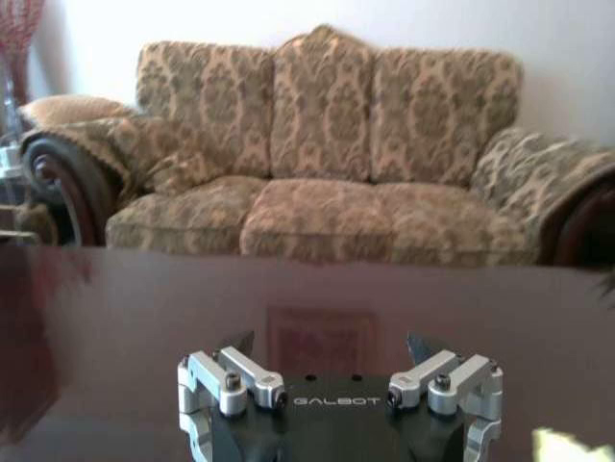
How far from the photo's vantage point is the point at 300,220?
116.8 cm

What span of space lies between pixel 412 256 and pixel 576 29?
1.607 m

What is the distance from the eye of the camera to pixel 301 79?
1.658m

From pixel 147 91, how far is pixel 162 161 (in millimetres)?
510

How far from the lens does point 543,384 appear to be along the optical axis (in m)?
0.483

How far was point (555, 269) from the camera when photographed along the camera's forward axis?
2.588 ft

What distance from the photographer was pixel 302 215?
119.4 centimetres

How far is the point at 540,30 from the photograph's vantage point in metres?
1.785

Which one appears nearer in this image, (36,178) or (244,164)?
(36,178)

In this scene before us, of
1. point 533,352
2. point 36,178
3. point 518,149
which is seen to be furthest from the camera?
point 518,149

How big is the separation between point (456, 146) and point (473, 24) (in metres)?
0.624

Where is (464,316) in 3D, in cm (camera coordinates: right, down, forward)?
(30.8, 12.0, 62.6)

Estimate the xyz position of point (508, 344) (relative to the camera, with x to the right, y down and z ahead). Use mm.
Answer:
(356, 145, 560)

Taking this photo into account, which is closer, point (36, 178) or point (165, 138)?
point (36, 178)

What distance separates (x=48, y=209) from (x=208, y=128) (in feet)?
2.465

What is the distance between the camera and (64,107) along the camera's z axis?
64.10 inches

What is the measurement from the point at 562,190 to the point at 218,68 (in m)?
1.581

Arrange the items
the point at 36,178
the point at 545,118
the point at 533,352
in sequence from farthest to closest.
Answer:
the point at 545,118 → the point at 36,178 → the point at 533,352

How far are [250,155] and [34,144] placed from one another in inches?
35.04

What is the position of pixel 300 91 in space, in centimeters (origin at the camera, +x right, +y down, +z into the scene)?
(-5.8, -57.6, 166.3)

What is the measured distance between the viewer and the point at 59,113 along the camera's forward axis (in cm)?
158.2

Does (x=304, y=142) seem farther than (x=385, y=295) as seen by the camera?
Yes

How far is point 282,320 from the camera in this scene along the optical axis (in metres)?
0.596
